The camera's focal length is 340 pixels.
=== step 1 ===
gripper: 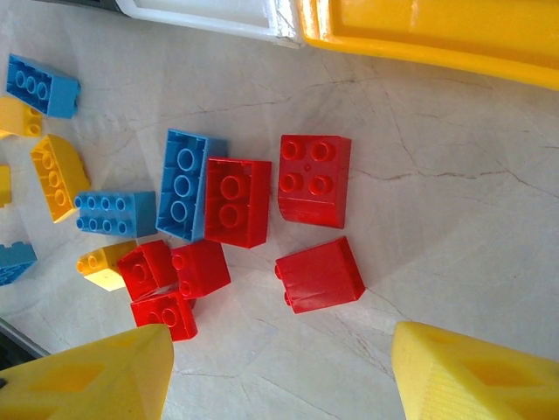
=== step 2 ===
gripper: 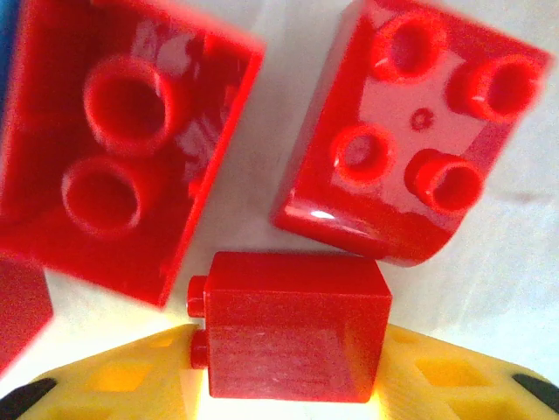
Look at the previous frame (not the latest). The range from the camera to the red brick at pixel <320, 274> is 177 mm.
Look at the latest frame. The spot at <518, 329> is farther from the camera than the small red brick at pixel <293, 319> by 22 mm.
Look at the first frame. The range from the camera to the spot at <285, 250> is 203 mm.
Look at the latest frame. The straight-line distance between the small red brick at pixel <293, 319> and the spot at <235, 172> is 34 mm.
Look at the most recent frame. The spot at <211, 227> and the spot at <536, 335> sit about 95 mm from each other.
